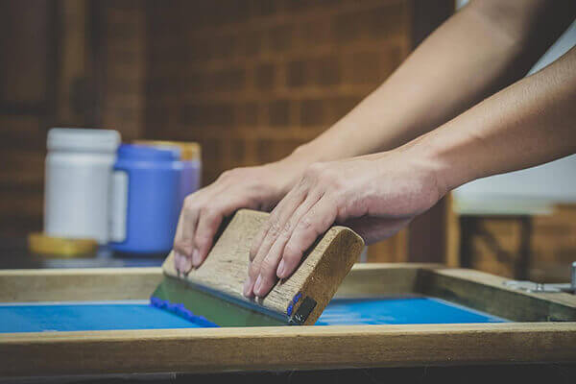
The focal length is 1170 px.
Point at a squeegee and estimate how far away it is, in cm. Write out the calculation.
Pixel: (231, 273)
Endpoints: (151, 298), (356, 259)
Size in the image = √((356 − 151)² + (298 − 259)²) = 209 px
True size ≈ 19.6 cm
Distance from the camera = focal length × true size ÷ size in the image = 1170 × 19.6 ÷ 209 = 109.7 cm
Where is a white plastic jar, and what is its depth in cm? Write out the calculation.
Pixel: (79, 182)
Endpoints: (74, 237), (84, 129)
Size in the image = √((84 − 74)² + (237 − 129)²) = 108 px
True size ≈ 14.9 cm
Distance from the camera = focal length × true size ÷ size in the image = 1170 × 14.9 ÷ 108 = 161.4 cm
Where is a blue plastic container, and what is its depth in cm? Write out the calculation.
Pixel: (145, 199)
Endpoints: (139, 252), (151, 147)
Size in the image = √((151 − 139)² + (252 − 147)²) = 106 px
True size ≈ 13.9 cm
Distance from the camera = focal length × true size ÷ size in the image = 1170 × 13.9 ÷ 106 = 153.4 cm
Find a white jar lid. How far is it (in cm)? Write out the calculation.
Pixel: (83, 139)
Endpoints: (48, 138), (119, 140)
Size in the image = √((119 − 48)² + (140 − 138)²) = 71 px
True size ≈ 9.7 cm
Distance from the camera = focal length × true size ÷ size in the image = 1170 × 9.7 ÷ 71 = 159.8 cm
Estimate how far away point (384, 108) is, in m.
1.265
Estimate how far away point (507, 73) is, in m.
1.277
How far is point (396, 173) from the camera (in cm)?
106.7
